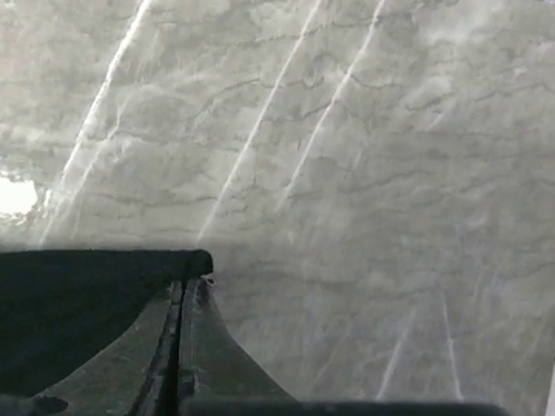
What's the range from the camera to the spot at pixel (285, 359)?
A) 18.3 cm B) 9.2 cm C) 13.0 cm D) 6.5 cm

A

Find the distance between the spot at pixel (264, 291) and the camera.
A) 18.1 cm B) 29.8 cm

A

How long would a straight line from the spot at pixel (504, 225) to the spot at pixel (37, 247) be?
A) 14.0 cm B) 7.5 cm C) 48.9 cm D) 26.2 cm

A

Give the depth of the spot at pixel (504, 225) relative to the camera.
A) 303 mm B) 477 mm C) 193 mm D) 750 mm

C

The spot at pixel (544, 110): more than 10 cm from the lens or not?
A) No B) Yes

B

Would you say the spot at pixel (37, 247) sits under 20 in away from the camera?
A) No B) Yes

B

